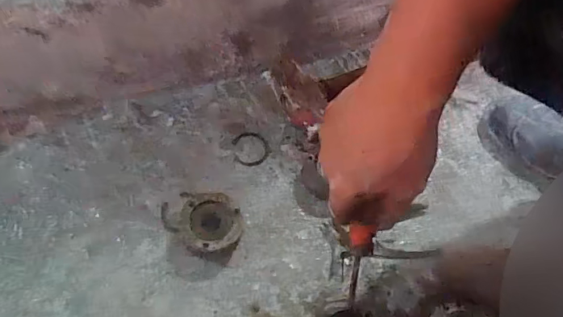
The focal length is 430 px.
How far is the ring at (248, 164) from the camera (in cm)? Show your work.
Edges: (231, 144), (268, 144)
Actual size ≈ 4.7 cm
Size in the image = 268 - 231 = 37 px
Depth = focal length · actual size / size in the image = 430 · 4.7 / 37 = 54.6 cm
